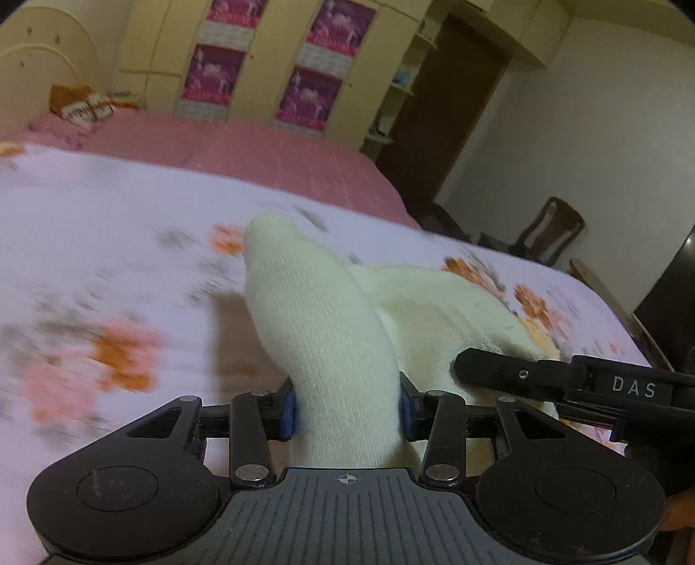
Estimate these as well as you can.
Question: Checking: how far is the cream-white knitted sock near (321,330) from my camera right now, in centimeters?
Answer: About 12.8 centimeters

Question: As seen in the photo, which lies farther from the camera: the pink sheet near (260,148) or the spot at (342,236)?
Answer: The pink sheet near (260,148)

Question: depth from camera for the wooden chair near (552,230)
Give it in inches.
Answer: About 80.8 inches

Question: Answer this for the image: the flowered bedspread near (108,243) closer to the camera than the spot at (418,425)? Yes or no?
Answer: No

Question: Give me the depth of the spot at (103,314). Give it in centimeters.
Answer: About 20.2 centimeters

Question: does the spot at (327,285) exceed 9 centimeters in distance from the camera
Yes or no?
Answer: Yes

